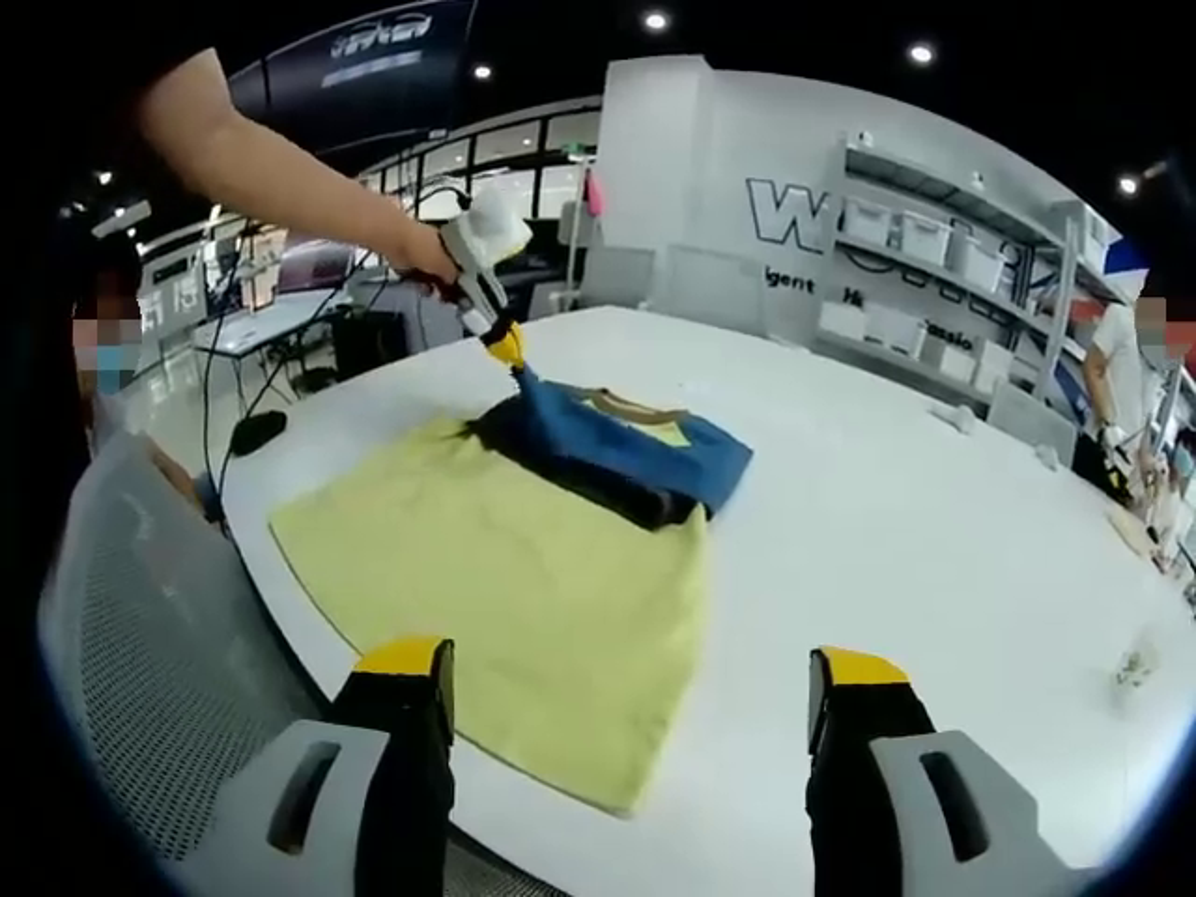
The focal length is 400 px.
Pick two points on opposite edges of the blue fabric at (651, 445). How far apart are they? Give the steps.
Physical span ≈ 23.4 cm
Endpoints: (523, 398), (738, 478)
Apparent span = sqrt((738 - 523)^2 + (478 - 398)^2) = 229 px
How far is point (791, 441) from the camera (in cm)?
48.5
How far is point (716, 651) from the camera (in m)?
0.221
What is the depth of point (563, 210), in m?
2.397
